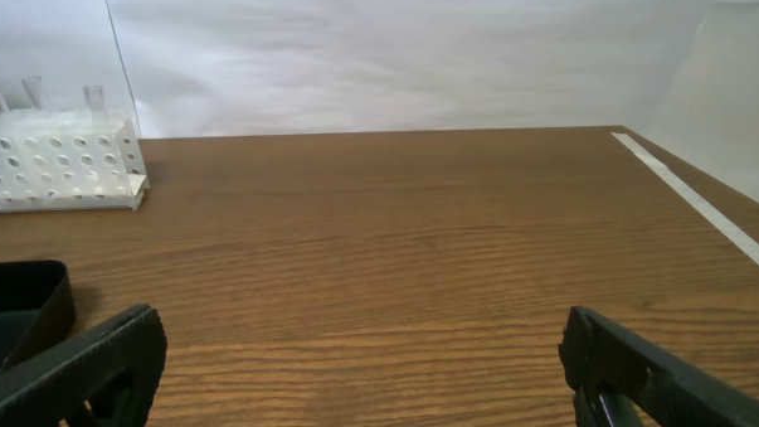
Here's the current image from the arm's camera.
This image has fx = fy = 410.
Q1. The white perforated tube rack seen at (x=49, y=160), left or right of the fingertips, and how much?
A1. Left 33.4 cm.

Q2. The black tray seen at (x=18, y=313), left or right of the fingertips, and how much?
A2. Left 27.4 cm.

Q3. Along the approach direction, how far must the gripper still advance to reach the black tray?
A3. 12.9 cm.

